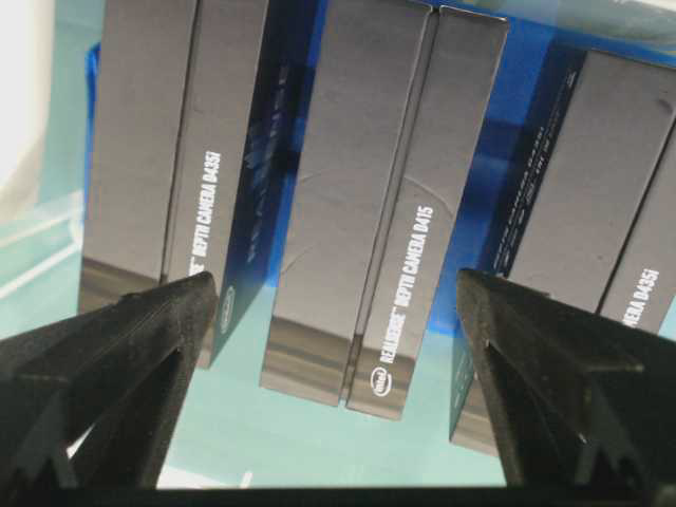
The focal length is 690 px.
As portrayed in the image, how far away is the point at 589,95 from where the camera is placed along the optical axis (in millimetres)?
202

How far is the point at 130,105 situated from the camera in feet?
0.753

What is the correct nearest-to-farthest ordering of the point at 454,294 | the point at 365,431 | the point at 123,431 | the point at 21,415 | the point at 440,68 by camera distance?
the point at 21,415, the point at 123,431, the point at 440,68, the point at 454,294, the point at 365,431

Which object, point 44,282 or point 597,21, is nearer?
point 597,21

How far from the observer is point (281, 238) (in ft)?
1.103

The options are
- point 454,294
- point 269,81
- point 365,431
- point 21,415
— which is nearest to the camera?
point 21,415

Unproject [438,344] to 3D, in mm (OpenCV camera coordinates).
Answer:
(52, 40, 341)

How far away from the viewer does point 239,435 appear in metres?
0.396

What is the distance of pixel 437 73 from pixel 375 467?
0.259 meters

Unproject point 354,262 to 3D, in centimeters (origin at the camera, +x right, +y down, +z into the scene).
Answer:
(0.7, 0.0, 23.3)

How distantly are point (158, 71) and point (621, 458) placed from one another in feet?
0.618

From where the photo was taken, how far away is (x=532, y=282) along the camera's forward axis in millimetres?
224

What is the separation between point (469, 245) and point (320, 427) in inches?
5.59

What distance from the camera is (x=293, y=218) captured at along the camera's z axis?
23.2 centimetres

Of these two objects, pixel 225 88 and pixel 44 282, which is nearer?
pixel 225 88

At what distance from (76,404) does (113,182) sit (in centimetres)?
15.7

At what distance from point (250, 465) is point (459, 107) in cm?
27.1

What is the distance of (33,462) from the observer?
0.282ft

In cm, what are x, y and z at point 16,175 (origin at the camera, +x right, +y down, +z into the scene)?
(-14.1, -3.9, 30.3)

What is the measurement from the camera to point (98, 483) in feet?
0.377

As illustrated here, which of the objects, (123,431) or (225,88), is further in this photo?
(225,88)

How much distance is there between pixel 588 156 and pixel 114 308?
0.494 ft

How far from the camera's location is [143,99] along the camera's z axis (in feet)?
0.748
